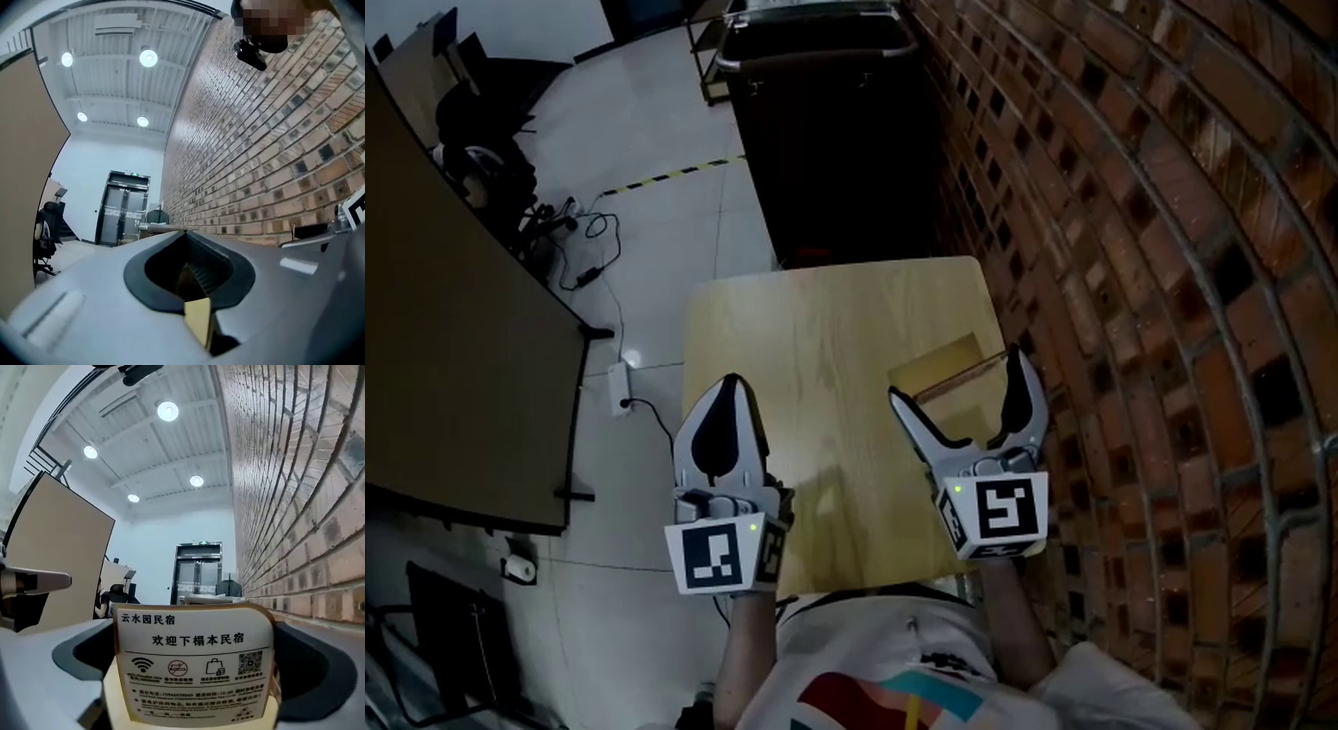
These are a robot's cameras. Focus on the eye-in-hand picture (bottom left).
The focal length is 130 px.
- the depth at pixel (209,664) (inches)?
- 2.6in
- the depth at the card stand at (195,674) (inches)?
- 2.5in
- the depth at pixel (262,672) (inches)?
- 2.2in
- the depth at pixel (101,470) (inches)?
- 183.2in
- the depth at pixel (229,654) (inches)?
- 2.6in
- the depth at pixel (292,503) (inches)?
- 11.1in
